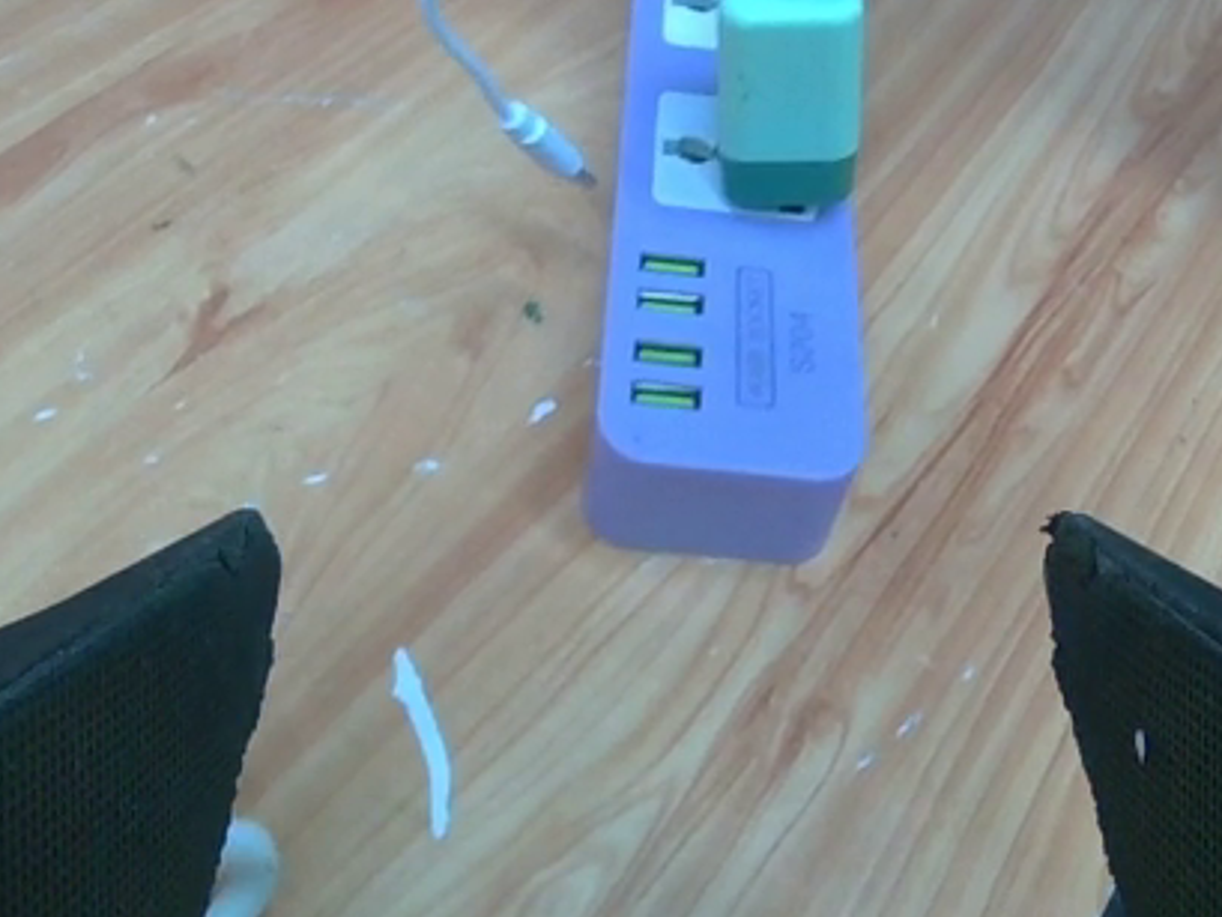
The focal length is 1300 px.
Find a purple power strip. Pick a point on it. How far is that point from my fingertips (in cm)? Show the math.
Where the fingertips would meet: at (659, 541), depth: about 14.9 cm
Purple power strip: at (733, 428), depth: about 23.0 cm
Ahead = object depth - fingertip depth = 23.0 - 14.9 = 8.1 cm
Right of the fingertips: about 1.3 cm
Down from the fingertips: about -1.0 cm
Total distance = sqrt(ahead^2 + right^2 + down^2) = sqrt(8.1^2 + 1.3^2 + (-1.0)^2) = 8.3 cm
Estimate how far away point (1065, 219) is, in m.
0.316
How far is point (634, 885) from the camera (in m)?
0.212
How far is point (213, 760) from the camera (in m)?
0.128
